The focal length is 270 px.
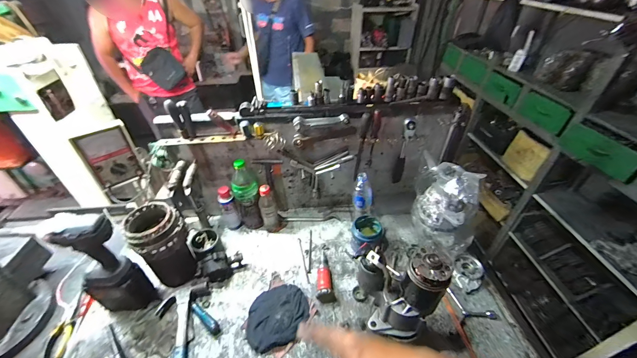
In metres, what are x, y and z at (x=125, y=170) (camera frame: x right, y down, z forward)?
(-0.559, -0.023, 0.786)

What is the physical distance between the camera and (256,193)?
87.3 centimetres

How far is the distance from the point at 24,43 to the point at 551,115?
2.150 meters

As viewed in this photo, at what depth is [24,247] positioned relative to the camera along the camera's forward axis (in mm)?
766

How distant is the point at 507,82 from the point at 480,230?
91.3 centimetres

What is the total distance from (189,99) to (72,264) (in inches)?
57.73

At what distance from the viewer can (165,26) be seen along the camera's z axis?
5.889ft

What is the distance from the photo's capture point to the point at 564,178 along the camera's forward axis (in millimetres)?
1361

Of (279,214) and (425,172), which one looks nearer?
(425,172)

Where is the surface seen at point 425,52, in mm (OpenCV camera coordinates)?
(988, -1170, 2509)

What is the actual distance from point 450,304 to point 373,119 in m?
0.553

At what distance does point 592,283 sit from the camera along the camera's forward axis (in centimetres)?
116.4

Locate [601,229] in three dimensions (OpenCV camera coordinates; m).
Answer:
(1.219, 0.219, 1.171)

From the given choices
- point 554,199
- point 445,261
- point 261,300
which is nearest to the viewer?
point 445,261

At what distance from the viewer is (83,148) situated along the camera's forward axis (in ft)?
2.298

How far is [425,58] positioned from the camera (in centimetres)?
252.8

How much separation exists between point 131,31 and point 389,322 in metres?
2.118

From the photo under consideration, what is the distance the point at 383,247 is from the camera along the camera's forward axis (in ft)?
2.834

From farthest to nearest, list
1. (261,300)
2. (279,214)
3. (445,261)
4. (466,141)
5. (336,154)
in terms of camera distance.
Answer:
(466,141), (279,214), (336,154), (261,300), (445,261)

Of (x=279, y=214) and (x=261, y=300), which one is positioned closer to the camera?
(x=261, y=300)

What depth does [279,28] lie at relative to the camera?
6.687 ft

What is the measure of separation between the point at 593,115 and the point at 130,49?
2485 mm

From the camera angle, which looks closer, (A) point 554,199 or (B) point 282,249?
(B) point 282,249
